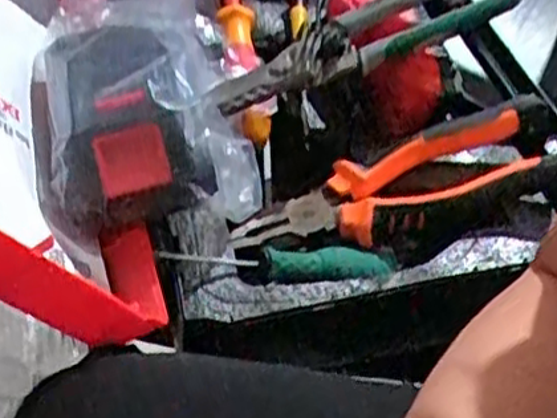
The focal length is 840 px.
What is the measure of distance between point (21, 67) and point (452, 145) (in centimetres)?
25.9

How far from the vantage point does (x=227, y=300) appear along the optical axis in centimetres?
42.6

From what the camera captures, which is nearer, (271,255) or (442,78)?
(271,255)

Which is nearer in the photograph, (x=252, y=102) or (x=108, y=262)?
(x=108, y=262)

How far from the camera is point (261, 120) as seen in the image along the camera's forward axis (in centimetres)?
51.1

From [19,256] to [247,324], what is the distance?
0.123 metres

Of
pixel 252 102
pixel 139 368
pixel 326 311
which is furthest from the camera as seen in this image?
pixel 252 102

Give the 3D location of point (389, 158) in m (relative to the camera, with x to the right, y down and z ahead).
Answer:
(0.063, -0.029, 0.481)

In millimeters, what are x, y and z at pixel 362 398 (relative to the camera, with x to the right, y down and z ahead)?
(45, 101, 450)

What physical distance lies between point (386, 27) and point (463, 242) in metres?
0.137

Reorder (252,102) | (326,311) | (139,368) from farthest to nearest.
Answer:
(252,102), (326,311), (139,368)

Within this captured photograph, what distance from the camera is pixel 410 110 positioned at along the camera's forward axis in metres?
0.492

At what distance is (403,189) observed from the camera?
50.3 centimetres

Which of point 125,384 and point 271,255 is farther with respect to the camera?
point 271,255

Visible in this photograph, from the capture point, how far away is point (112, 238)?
417 millimetres

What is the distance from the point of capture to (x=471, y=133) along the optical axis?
0.484 metres

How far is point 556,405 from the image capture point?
1.160ft

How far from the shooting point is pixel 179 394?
0.400 m

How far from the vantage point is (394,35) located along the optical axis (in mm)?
499

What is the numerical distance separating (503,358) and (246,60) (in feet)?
0.852

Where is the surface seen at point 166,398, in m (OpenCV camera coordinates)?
(-0.053, 0.090, 0.398)

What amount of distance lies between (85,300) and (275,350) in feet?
0.332

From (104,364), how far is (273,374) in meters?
0.091
